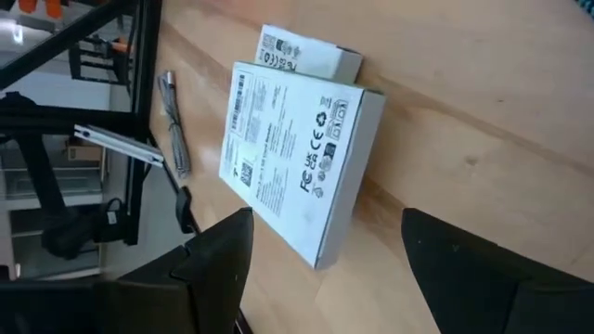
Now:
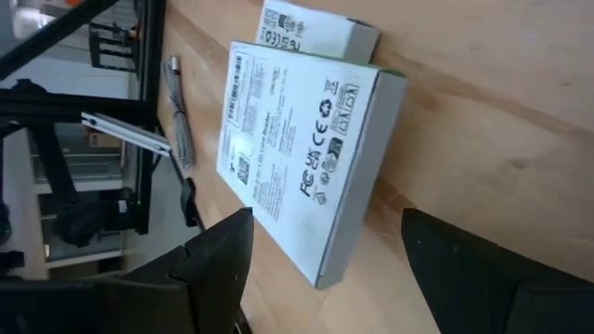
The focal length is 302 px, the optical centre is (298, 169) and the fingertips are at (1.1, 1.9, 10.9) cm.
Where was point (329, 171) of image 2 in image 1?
[325, 169]
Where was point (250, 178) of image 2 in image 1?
[253, 180]
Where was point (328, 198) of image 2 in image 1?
[325, 192]
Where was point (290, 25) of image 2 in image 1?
[287, 49]
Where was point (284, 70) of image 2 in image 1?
[285, 87]
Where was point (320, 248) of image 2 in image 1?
[318, 235]
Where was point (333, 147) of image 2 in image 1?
[328, 151]
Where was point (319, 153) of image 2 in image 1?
[316, 156]
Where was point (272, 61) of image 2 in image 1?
[274, 80]
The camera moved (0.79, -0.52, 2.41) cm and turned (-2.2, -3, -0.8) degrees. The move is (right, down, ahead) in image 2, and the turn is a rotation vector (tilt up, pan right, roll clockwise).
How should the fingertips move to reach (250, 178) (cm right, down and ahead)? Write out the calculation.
In image 1: (253, 180)
Lens distortion: small
With the camera's turn undone = (253, 180) rotated by (2.2, 3, 0.8) degrees = (269, 168)
Parallax in x = 269 - 250 = 19 px
Pixels from centre = 269 - 298 = -29 px
Depth = (focal length * move right - pixels from centre * move ahead) / parallax = (302 * 0.79 - (-29) * 2.41) / 19 = (238.58 - (-69.89)) / 19 = 308.47 / 19 = 16.2 cm
Right of the camera = (x - centre x) * depth / focal length = (250 - 298) * 16.2 / 302 = -2.6 cm
Down from the camera = (y - centre y) * depth / focal length = (178 - 169) * 16.2 / 302 = 0.5 cm
From the fingertips = (right, down, depth) - fingertips = (-2.6, 0.5, 16.2) - (1.1, 1.9, 10.9) = (-3.7, -1.4, 5.3) cm
Between the fingers? no
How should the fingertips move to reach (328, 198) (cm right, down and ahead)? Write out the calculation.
In image 1: (325, 192)
Lens distortion: small
With the camera's turn undone = (325, 192) rotated by (2.2, 3, 0.8) degrees = (341, 181)
Parallax in y = 181 - 198 = -17 px
Pixels from centre = 181 - 169 = 12 px
Depth = (focal length * move down - pixels from centre * move ahead) / parallax = (302 * (-0.52) - 12 * 2.41) / (-17) = (-157.04 - 28.92) / (-17) = -185.96 / (-17) = 10.9 cm
Right of the camera = (x - centre x) * depth / focal length = (328 - 298) * 10.9 / 302 = 1.1 cm
Down from the camera = (y - centre y) * depth / focal length = (198 - 169) * 10.9 / 302 = 1.0 cm
From the fingertips = (right, down, depth) - fingertips = (1.1, 1.0, 10.9) - (1.1, 1.9, 10.9) = (0.0, -0.9, 0.0) cm
Between the fingers? yes
